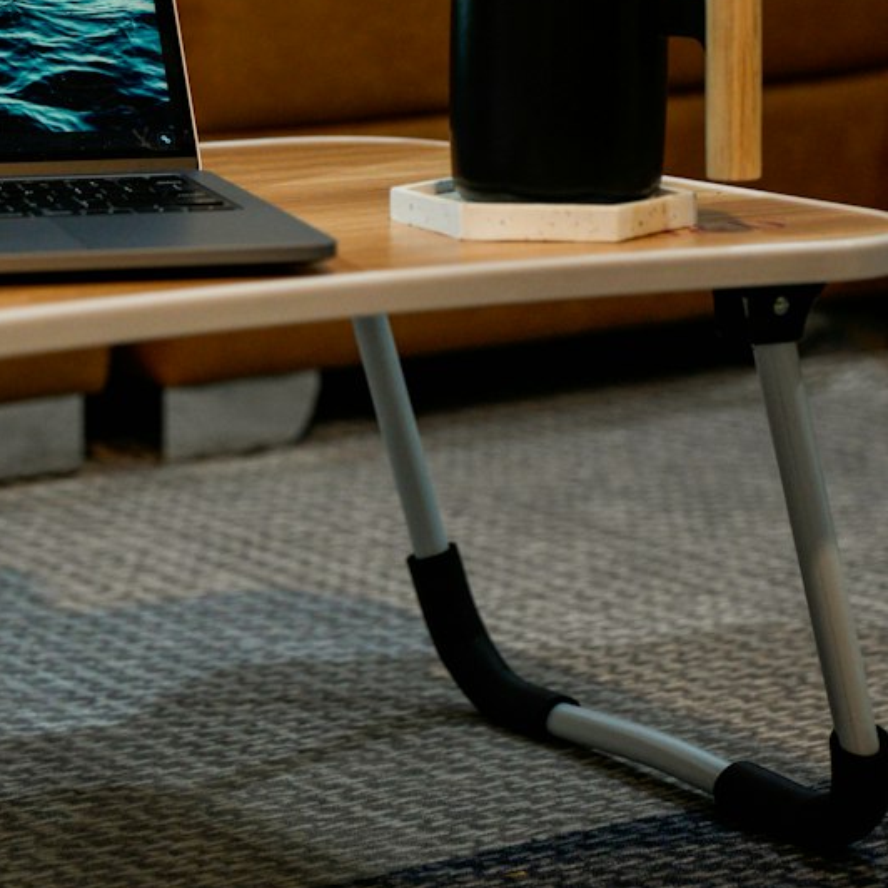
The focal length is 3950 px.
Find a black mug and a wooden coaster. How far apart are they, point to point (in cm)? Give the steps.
Black mug: pixel (588, 57), depth ≈ 153.3 cm
Wooden coaster: pixel (541, 216), depth ≈ 151.9 cm
Difference in the image plane ≈ 6.4 cm
Depth difference = 153.3 - 151.9 = 1.4 cm
Total distance = √(difference in the image plane² + depth difference²) = √(6.4² + 1.4²) = 6.6 cm
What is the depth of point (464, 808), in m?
1.737
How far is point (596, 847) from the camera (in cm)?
169.7
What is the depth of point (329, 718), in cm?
185.4
